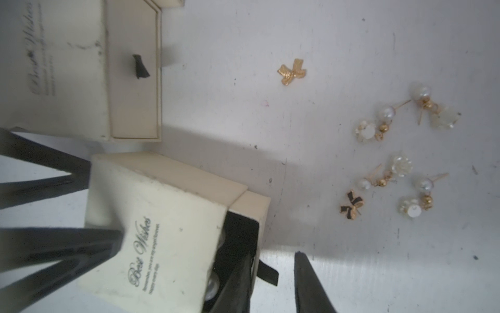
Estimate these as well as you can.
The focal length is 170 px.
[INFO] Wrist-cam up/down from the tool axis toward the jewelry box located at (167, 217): Up
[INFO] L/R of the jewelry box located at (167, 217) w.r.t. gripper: Left
